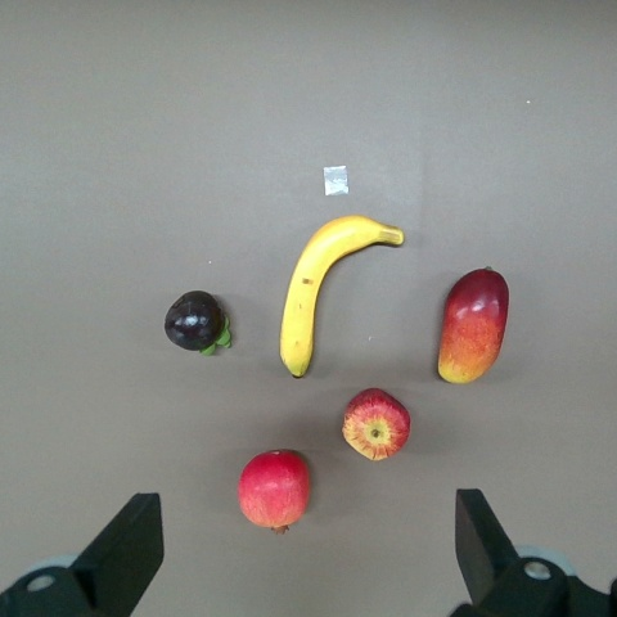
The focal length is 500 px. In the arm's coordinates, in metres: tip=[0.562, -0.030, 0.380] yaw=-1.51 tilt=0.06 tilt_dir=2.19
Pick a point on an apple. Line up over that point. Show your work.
Apple: at (377, 424)
Going straight down, the gripper lands at: (352, 328)
Gap right in the picture ≈ 0.025 m
Gap up in the picture ≈ -0.088 m
Picture right, in the arm's axes = (cos(yaw), sin(yaw)) = (cos(-1.51), sin(-1.51)) = (0.061, -0.998)
Picture up, in the arm's axes = (-sin(yaw), cos(yaw)) = (0.998, 0.061)
Move = gap right × picture right + gap up × picture up = 0.025 × (0.061, -0.998) + (-0.088) × (0.998, 0.061) = (-0.086, -0.030) m
Goal = tip + move = (0.562, -0.030) + (-0.086, -0.030) = (0.476, -0.060) m
Length of the move = √((-0.086)² + (-0.030)²) = 0.091 m
Lined up to begin with (within 0.02 m)? 0.091 ≥ 0.02, so no
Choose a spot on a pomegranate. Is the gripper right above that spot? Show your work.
Pomegranate: at (275, 489)
Going straight down, the gripper lands at: (352, 328)
Gap right in the picture ≈ -0.079 m
Gap up in the picture ≈ -0.155 m
Picture right, in the arm's axes = (cos(yaw), sin(yaw)) = (cos(-1.51), sin(-1.51)) = (0.061, -0.998)
Picture up, in the arm's axes = (-sin(yaw), cos(yaw)) = (0.998, 0.061)
Move = gap right × picture right + gap up × picture up = -0.079 × (0.061, -0.998) + (-0.155) × (0.998, 0.061) = (-0.160, 0.069) m
Goal = tip + move = (0.562, -0.030) + (-0.160, 0.069) = (0.402, 0.039) m
Length of the move = √((-0.160)² + 0.069²) = 0.174 m
Lined up (within 0.02 m)? 0.174 ≥ 0.02, so no
